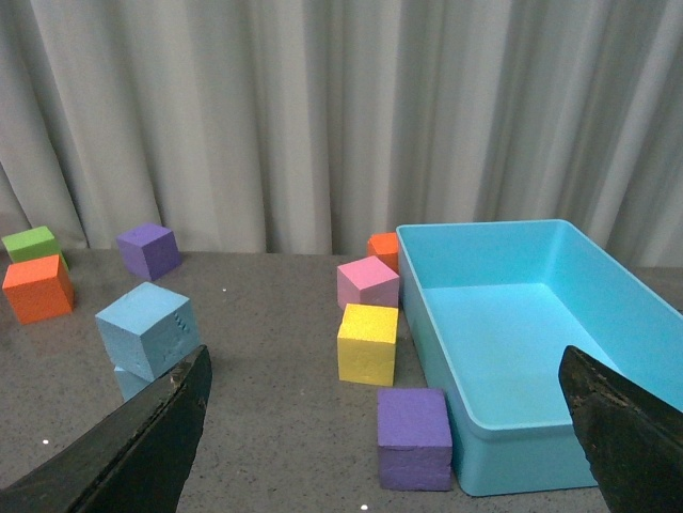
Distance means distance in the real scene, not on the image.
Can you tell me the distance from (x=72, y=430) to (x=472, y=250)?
1.678ft

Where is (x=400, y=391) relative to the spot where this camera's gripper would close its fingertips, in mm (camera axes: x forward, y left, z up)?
(271, -43, -91)

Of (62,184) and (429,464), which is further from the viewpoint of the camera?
(62,184)

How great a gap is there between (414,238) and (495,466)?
0.318 metres

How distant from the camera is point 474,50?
1.855ft

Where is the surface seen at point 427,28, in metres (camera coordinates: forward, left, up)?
(0.582, -0.117, 0.322)

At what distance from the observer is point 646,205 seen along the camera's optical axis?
0.667 m

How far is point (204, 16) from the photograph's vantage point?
1.742 feet

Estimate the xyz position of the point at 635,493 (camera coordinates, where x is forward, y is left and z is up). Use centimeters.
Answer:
(7.7, -5.3, -4.2)

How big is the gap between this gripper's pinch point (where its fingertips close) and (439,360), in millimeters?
304

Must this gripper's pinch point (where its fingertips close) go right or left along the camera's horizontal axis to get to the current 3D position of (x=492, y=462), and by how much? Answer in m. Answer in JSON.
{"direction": "right", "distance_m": 0.104}

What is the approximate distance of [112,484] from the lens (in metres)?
0.065

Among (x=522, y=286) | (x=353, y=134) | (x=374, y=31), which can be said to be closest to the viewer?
(x=374, y=31)

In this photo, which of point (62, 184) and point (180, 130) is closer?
point (180, 130)

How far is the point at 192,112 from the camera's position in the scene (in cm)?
59.9

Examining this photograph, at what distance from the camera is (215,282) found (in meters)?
0.632

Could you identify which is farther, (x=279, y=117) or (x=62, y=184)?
(x=62, y=184)

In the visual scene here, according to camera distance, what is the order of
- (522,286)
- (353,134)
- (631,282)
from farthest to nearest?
(353,134), (522,286), (631,282)

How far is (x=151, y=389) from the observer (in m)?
0.082

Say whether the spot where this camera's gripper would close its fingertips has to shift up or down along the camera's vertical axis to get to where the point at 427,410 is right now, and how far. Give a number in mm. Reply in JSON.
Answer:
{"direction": "down", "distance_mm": 101}

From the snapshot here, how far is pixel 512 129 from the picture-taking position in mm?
647

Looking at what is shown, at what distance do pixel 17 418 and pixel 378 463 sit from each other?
14.36 inches

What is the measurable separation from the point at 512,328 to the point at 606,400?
482 mm

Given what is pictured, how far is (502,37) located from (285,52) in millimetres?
280

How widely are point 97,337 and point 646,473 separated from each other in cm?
58.2

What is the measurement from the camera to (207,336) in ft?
1.734

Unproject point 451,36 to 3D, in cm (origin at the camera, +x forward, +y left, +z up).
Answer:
(58.6, -15.2, 31.2)
